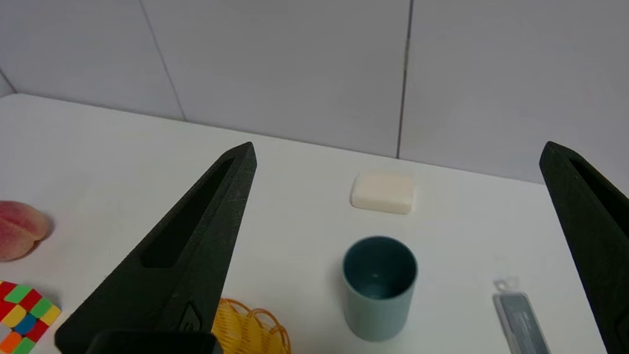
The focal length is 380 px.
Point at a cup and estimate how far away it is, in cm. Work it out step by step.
Location: (380, 268)
Opposite edges: (379, 236), (379, 340)
Apparent size = 340 - 236 = 104 px
Actual size: about 11.2 cm
Distance = focal length * actual size / apparent size = 380 * 11.2 / 104 = 40.9 cm
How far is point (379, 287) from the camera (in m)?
0.426
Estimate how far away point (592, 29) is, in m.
0.419
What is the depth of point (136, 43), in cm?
60.0
